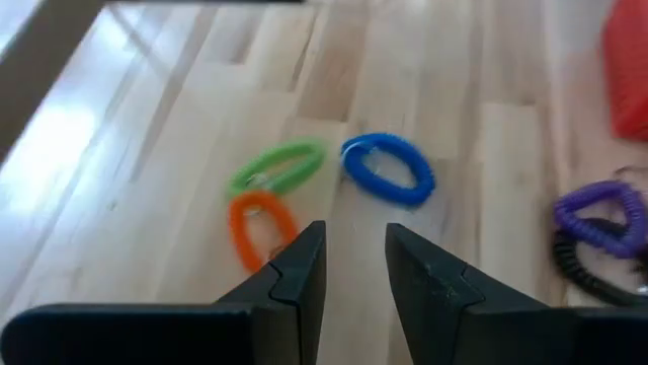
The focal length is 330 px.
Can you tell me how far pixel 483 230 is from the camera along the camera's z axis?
18.9 centimetres

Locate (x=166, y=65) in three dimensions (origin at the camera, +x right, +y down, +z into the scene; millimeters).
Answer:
(-132, -99, 270)

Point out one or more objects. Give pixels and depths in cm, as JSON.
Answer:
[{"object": "purple coil", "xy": [608, 212], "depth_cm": 18.3}]

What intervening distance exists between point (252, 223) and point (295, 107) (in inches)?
3.54

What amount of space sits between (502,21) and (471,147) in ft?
0.392

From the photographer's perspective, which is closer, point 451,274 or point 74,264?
point 451,274

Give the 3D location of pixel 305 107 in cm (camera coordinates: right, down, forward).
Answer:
(-1.5, -5.6, 23.8)

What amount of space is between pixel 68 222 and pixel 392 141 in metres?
0.221

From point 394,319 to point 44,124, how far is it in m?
0.295

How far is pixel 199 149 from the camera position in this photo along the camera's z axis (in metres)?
0.231

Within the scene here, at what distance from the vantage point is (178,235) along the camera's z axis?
20.6cm

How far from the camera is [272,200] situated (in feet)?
0.639

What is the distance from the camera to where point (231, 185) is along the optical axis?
0.214 metres

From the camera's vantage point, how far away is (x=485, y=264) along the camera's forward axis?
0.181 meters

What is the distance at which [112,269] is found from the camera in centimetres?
20.1

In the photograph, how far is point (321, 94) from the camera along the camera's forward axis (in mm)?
241

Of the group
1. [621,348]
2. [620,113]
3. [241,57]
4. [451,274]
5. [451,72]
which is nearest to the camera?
[621,348]

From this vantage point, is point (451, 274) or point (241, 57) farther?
point (241, 57)
